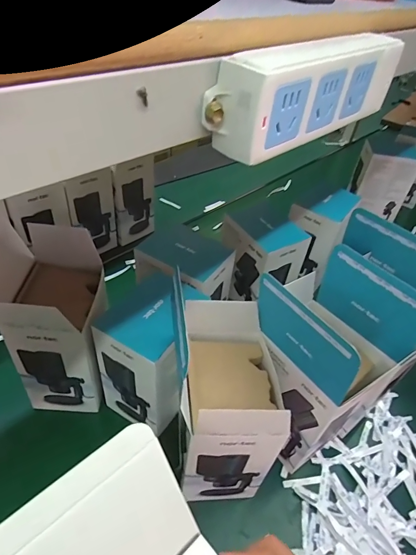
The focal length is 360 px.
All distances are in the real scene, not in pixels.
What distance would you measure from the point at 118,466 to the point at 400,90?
8.265 ft

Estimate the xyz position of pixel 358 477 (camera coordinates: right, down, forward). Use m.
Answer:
(0.252, 0.334, 0.607)

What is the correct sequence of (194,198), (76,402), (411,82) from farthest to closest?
(411,82) → (194,198) → (76,402)

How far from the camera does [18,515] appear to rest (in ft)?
0.828

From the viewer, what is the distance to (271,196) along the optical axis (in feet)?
4.130

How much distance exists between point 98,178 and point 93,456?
66.8 centimetres

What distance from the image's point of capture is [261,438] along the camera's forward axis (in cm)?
41.9

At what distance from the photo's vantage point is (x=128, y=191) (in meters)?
0.897

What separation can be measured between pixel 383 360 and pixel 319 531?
28.2cm

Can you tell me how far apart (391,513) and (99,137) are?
690mm

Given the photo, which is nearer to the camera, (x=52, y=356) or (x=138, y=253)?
(x=52, y=356)

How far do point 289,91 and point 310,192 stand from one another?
42.98 inches

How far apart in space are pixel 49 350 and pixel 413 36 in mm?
578

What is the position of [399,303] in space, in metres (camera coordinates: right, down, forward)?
(0.232, 0.032, 0.439)

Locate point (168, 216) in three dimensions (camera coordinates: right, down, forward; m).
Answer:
(-0.127, -0.195, 1.172)

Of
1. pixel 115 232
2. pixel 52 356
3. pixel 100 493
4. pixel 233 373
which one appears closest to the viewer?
pixel 100 493

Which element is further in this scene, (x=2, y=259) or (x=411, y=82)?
(x=411, y=82)

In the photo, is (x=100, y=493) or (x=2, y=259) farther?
(x=2, y=259)

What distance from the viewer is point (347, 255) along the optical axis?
0.469 metres

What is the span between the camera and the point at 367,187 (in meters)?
1.104

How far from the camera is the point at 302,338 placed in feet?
1.408

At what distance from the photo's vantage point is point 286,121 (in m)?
0.207

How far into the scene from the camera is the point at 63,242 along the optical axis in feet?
1.891
